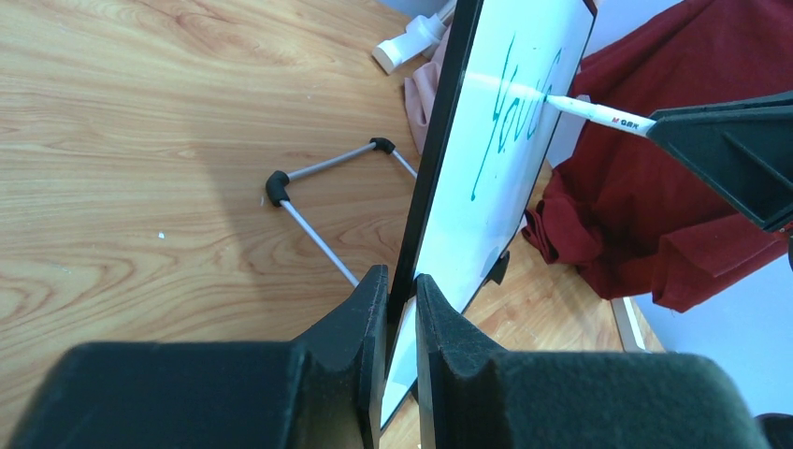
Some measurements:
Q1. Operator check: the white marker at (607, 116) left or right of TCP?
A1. right

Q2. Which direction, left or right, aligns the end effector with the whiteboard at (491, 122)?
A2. right

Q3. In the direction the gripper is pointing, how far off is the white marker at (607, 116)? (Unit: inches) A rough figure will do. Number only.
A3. 5

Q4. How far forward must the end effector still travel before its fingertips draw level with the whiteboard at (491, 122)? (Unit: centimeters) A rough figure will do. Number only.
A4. 4

